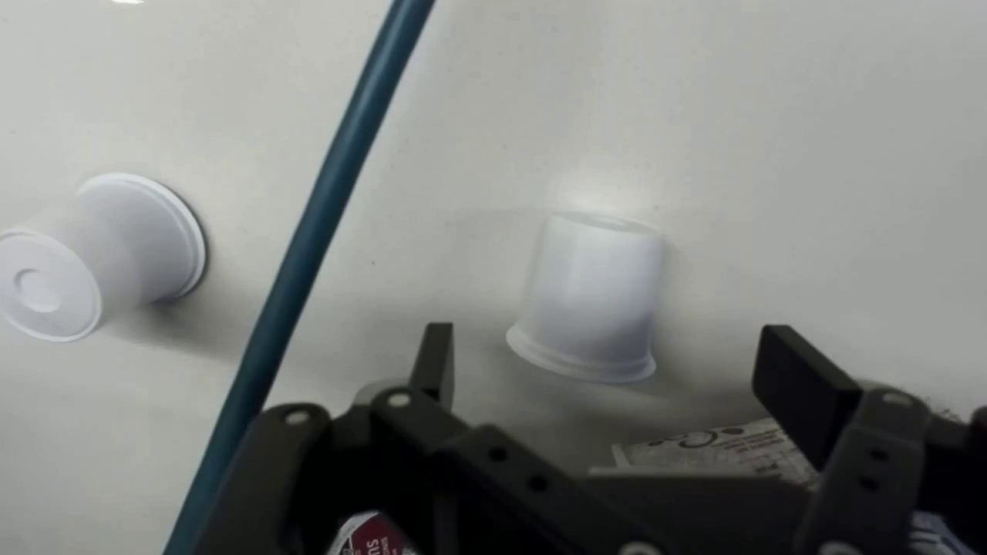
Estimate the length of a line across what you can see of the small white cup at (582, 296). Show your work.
True size ≈ 4.3 cm
Edge pixels: (524, 288), (657, 307)
Size in pixels = √((657 - 524)² + (307 - 288)²) = 134 px
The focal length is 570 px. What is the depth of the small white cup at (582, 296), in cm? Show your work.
Depth = focal length · true size / size in pixels = 570 · 4.3 / 134 = 18.3 cm
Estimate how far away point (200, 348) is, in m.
0.232
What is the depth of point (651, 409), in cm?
23.0
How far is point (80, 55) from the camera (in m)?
0.186
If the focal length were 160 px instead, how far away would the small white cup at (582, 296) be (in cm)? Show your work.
Depth = focal length · true size / size in pixels = 160 · 4.3 / 134 = 5.1 cm
